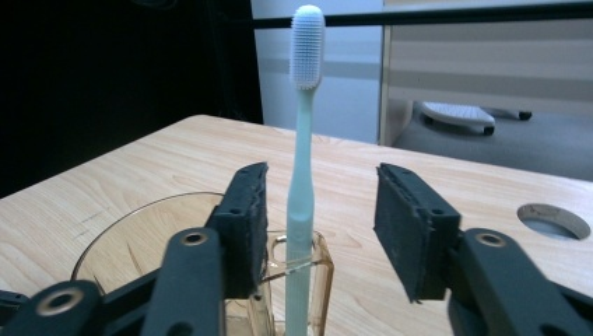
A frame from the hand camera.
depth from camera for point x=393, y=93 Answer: Its depth is about 4.6 ft.
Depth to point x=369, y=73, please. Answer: Approximately 4.6 ft.
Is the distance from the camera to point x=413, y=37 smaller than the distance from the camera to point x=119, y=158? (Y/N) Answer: N.
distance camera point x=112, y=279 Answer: Estimated at 0.5 ft.
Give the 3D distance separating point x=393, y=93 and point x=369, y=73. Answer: 0.5 ft or so.
